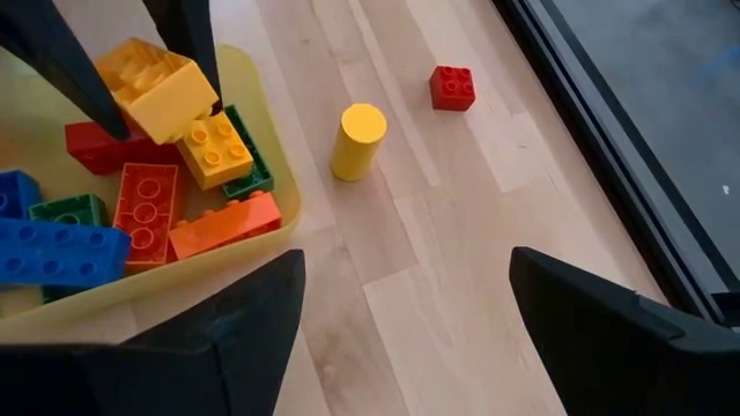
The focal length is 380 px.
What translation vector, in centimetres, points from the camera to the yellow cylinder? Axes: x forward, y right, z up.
(23.4, -0.7, 4.3)

